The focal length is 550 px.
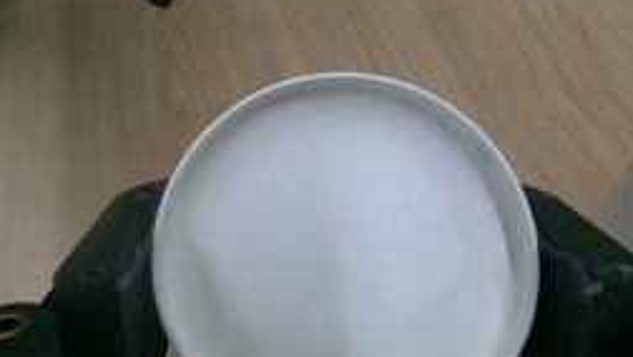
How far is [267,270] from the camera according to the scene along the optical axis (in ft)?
0.259

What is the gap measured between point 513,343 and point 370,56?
25.2cm

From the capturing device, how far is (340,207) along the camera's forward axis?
3.15 inches

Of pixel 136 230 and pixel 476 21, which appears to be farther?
pixel 476 21

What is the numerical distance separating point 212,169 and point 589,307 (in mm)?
54

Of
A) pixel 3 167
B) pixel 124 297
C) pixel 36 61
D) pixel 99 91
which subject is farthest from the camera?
pixel 36 61

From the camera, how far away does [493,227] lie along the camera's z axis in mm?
80

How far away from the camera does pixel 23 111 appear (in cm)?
31.3

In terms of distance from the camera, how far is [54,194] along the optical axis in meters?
0.277

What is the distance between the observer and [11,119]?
31.1cm

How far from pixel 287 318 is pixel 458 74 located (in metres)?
0.245

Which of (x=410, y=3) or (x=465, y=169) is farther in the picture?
(x=410, y=3)

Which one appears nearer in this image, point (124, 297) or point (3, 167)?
point (124, 297)

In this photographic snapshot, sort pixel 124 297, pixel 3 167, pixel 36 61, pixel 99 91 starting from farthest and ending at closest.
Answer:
pixel 36 61
pixel 99 91
pixel 3 167
pixel 124 297

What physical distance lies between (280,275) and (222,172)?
1.7 centimetres

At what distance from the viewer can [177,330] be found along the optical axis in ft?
0.246

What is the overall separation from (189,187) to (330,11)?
276 millimetres

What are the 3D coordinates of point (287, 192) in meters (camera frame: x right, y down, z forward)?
(-0.004, 0.002, 0.080)

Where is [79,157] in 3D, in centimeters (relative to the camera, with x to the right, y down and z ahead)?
(-12.9, -1.2, 28.9)

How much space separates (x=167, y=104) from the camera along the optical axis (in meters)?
0.305

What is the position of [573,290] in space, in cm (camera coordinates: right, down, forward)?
(3.4, 1.5, 7.3)

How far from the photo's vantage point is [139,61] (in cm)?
32.6
